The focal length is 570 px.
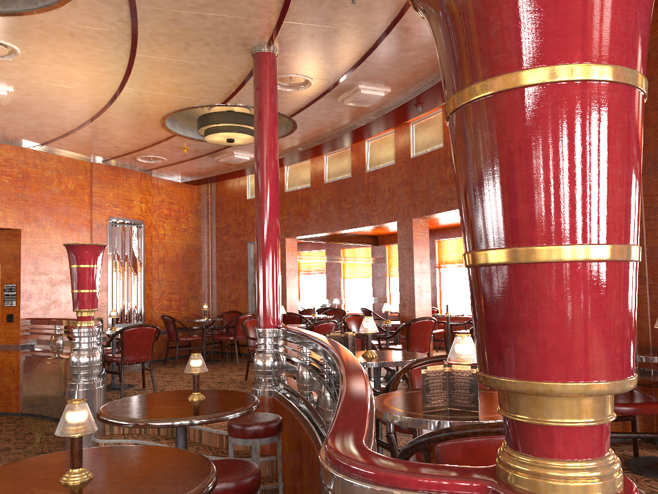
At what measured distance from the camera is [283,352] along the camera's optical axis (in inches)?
173

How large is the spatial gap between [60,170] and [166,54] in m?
4.07

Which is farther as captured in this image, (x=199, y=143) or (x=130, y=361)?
(x=199, y=143)

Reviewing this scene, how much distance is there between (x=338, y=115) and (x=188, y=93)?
5.85 ft

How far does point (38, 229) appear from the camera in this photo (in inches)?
307

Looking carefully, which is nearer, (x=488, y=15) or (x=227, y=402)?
(x=488, y=15)

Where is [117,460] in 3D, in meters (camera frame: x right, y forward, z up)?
(-0.75, 2.03, -0.73)

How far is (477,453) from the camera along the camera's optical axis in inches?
56.0

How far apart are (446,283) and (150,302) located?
532 cm

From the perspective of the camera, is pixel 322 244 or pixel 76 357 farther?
pixel 322 244

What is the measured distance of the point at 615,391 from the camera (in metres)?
0.73

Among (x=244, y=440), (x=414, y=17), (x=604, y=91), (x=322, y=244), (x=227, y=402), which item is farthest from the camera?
(x=322, y=244)

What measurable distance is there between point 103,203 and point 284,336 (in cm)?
550

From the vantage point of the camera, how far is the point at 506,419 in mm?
825

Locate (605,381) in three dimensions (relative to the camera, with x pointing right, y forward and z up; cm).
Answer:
(36, 73, -16)

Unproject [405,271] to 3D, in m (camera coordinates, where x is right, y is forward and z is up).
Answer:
(1.00, 7.51, -0.21)

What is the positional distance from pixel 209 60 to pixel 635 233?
4851 mm

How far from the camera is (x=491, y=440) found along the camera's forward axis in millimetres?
1406

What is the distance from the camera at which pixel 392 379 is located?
2.94 m

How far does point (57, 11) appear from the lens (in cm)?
413

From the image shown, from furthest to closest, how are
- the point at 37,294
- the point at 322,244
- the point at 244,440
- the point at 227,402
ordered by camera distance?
the point at 322,244 → the point at 37,294 → the point at 244,440 → the point at 227,402

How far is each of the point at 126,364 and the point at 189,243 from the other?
2659 mm

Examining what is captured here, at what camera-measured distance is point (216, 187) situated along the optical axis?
10919 millimetres
